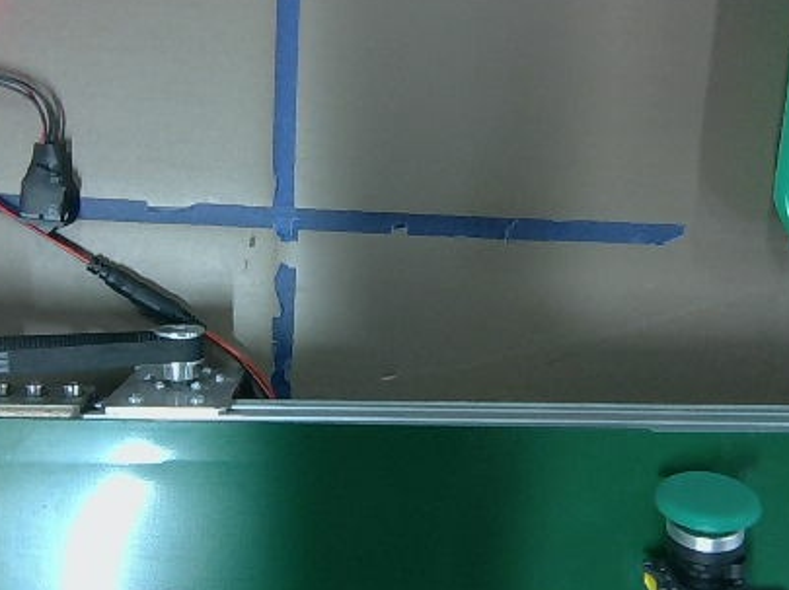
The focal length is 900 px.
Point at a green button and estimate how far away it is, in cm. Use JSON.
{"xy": [710, 503], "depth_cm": 35.0}
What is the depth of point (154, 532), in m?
0.36
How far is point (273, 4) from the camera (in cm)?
39.8
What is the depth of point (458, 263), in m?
0.42
